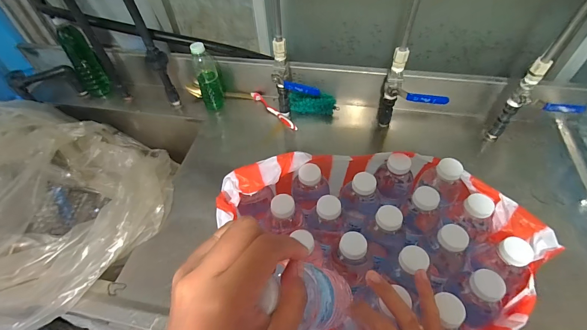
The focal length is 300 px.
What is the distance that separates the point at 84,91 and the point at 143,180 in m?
0.44

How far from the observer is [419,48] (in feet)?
2.43

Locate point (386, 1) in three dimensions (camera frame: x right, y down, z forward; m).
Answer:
(0.214, -0.377, 0.690)

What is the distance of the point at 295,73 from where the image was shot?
29.94 inches

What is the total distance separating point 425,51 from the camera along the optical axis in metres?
0.74

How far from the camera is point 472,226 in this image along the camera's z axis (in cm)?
39.3

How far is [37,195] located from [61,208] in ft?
0.78

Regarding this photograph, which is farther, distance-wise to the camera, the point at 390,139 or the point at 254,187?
the point at 390,139

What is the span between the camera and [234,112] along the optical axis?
0.82 metres

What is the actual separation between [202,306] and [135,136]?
0.89m

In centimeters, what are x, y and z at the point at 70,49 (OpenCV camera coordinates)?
(-59.8, -31.0, 80.5)

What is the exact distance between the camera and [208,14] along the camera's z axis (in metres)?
0.83

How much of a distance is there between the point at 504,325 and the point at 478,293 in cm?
4.6

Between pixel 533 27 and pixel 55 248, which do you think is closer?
pixel 55 248

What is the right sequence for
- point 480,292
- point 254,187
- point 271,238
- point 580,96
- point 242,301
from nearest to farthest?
point 242,301 < point 271,238 < point 480,292 < point 254,187 < point 580,96

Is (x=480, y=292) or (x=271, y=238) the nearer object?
(x=271, y=238)

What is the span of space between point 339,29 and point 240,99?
1.043 ft

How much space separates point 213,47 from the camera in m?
0.73

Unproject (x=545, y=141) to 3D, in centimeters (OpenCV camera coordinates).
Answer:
(57.3, -5.3, 68.4)

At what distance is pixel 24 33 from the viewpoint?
2.994 ft

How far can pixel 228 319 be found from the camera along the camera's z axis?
0.518 ft

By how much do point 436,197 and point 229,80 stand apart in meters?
0.64

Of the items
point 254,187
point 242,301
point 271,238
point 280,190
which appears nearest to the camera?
point 242,301
